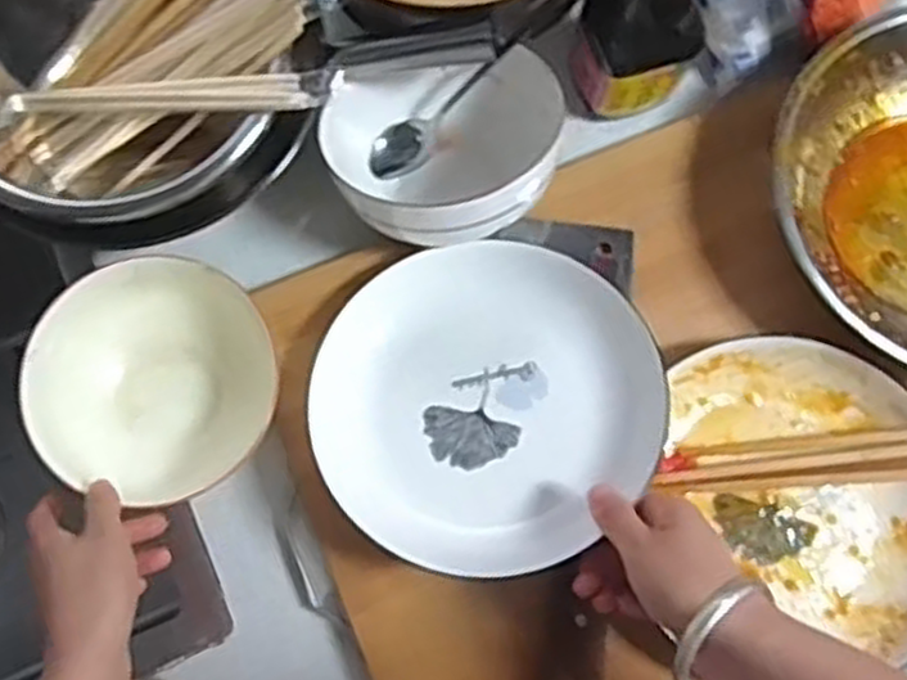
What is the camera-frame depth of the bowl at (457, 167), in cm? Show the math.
Opposite edges: (316, 137), (564, 137)
Physical size across the line of sight ≈ 16.3 cm
Apparent size = 564 − 316 = 248 px
Focal length ≈ 950 px
Distance = focal length × physical size ÷ apparent size = 950 × 16.3 ÷ 248 = 62.4 cm
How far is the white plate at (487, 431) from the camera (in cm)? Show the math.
Opposite edges: (306, 410), (669, 410)
Physical size across the line of sight ≈ 21.7 cm
Apparent size = 669 − 306 = 363 px
Distance = focal length × physical size ÷ apparent size = 950 × 21.7 ÷ 363 = 56.8 cm
